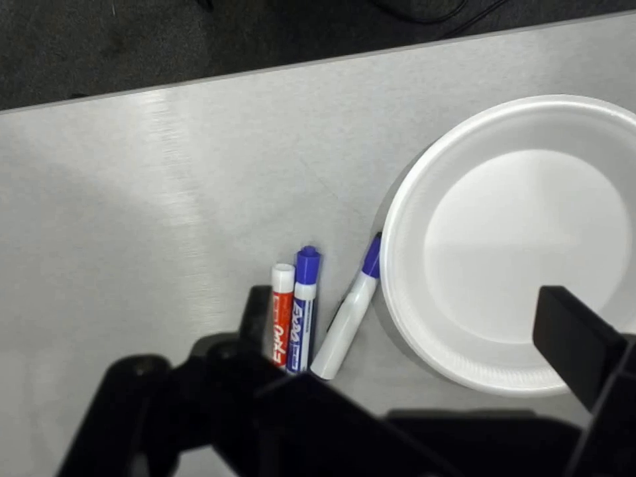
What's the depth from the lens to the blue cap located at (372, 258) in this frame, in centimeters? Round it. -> 37 cm
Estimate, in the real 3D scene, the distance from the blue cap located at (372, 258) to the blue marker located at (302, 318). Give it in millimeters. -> 72 mm
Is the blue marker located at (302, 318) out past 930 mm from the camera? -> no
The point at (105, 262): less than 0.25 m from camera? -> no
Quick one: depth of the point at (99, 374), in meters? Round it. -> 0.42 m
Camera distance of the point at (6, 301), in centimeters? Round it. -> 40 cm
